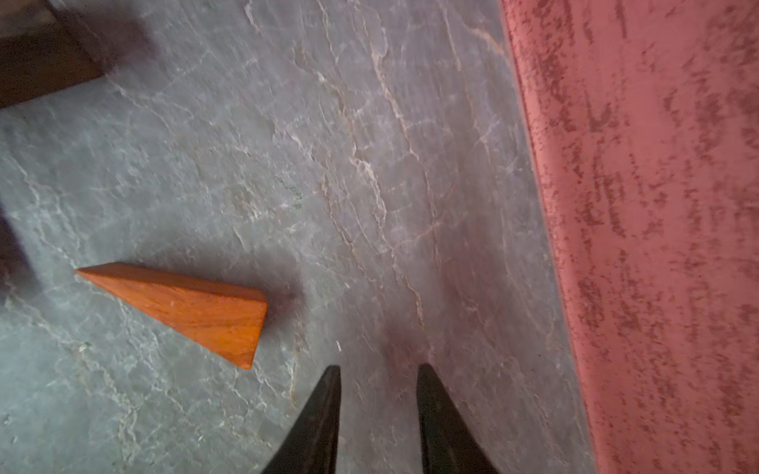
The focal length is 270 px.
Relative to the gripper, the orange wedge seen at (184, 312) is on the left.
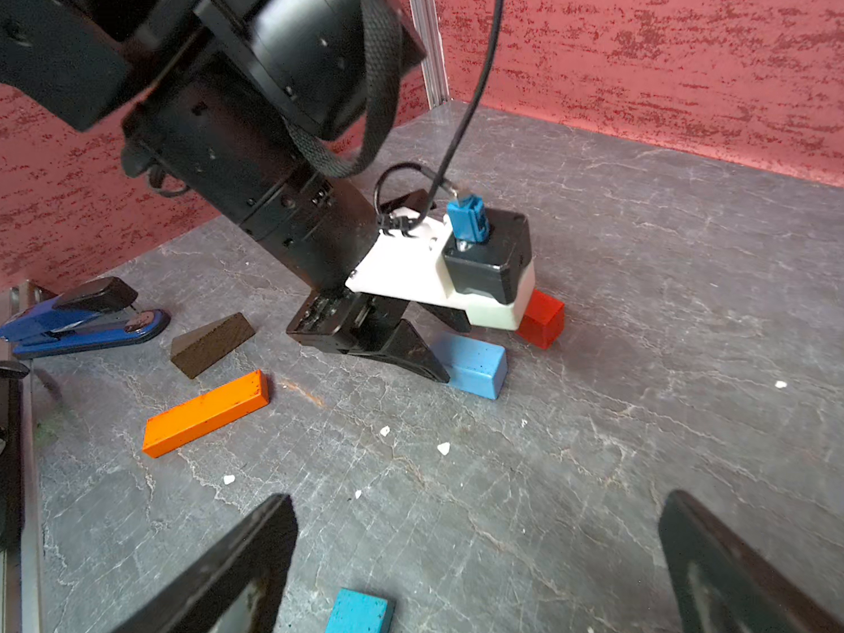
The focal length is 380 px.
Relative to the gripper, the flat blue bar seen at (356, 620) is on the left.
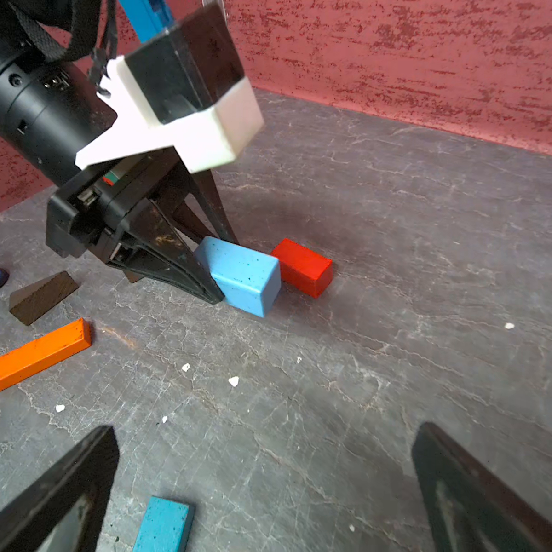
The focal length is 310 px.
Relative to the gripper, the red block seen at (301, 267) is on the right.
